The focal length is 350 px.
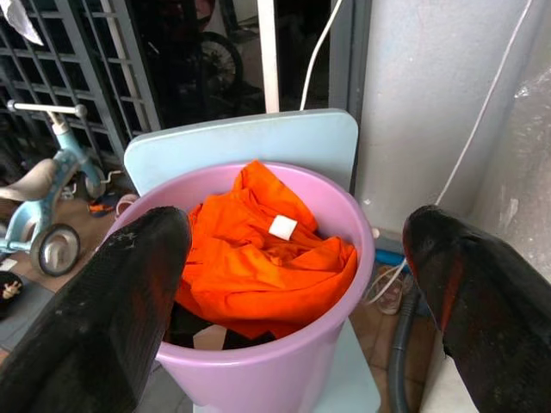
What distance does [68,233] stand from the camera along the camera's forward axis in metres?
1.199

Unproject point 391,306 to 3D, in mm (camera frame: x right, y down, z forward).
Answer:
(329, 299, 1010)

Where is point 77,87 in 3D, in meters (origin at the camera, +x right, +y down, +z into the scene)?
(-0.778, -0.454, 1.364)

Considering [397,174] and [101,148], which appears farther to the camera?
[101,148]

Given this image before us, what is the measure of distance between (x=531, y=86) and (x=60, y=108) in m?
1.384

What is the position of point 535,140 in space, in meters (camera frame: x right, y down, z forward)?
(0.250, -0.061, 0.337)

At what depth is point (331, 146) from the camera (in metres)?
0.592

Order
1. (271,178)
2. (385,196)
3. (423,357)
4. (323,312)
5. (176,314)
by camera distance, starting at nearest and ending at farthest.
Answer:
(323,312)
(176,314)
(271,178)
(423,357)
(385,196)

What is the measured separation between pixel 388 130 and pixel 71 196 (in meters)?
1.329

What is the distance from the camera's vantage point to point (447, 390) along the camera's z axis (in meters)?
0.608

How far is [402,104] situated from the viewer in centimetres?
91.1

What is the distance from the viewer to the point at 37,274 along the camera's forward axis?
121.0 cm

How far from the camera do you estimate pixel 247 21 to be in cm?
112.6

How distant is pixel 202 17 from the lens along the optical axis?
1178 millimetres

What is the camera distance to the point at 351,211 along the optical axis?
0.460 meters

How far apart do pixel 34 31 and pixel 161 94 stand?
0.500 metres

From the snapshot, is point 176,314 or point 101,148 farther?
point 101,148

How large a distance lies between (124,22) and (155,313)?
1259 millimetres

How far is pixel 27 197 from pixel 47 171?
0.127m

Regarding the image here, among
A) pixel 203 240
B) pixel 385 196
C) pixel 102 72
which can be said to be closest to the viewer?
pixel 203 240

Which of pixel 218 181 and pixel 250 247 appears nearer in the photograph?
pixel 250 247

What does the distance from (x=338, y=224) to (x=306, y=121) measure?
181 mm

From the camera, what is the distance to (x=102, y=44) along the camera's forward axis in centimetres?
119.9
